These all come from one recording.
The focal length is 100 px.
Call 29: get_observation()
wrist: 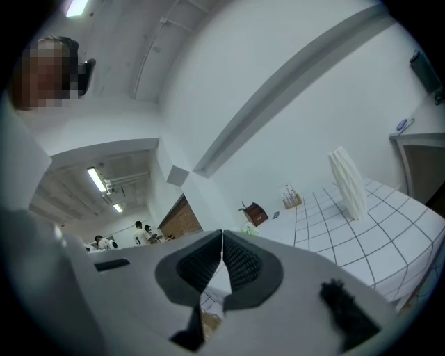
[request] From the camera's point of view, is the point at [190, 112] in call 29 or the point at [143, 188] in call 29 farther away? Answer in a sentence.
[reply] The point at [143, 188] in call 29 is the farther one.
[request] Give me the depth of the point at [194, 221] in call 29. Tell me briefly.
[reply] Estimated at 1.88 m.
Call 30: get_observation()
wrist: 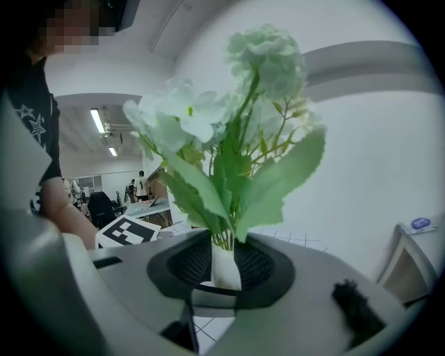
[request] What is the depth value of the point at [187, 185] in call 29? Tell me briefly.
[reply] Around 1.27 m.
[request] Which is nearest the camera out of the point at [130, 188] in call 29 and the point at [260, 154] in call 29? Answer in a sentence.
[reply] Pretty sure it's the point at [260, 154] in call 29.
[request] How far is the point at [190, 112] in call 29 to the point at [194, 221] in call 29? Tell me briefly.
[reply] 1.81 m
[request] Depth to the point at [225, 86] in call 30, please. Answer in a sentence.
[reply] It's 0.48 m away.
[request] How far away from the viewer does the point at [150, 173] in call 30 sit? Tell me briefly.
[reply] Somewhere near 2.74 m.
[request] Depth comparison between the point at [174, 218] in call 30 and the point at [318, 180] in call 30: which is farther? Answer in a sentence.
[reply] My answer is the point at [174, 218] in call 30.
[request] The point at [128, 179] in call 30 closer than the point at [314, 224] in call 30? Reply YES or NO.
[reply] NO
